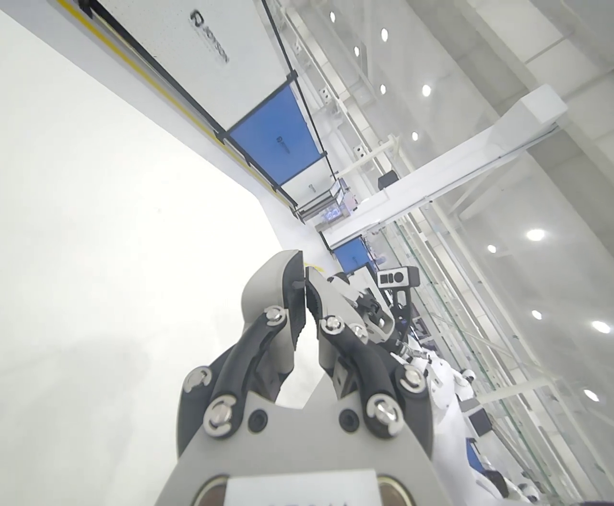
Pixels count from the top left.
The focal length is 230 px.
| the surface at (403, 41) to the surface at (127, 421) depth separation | 9.1ft |
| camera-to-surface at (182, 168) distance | 1.4ft |
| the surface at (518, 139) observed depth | 6.2ft |
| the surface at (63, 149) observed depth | 0.7ft |
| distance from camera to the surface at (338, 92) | 14.0ft |
